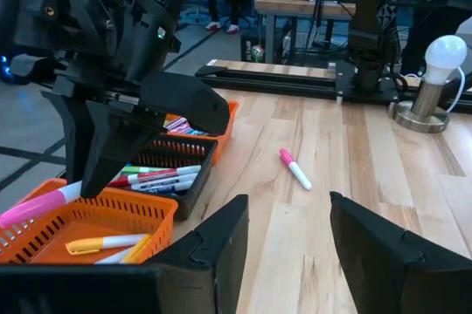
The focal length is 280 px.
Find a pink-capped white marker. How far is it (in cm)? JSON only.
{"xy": [288, 160], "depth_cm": 41.5}
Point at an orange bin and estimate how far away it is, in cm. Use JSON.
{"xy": [122, 212], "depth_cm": 30.1}
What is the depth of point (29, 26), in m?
0.165
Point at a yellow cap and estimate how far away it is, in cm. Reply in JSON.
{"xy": [86, 245], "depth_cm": 28.3}
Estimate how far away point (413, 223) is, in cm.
33.5
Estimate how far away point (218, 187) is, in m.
0.382
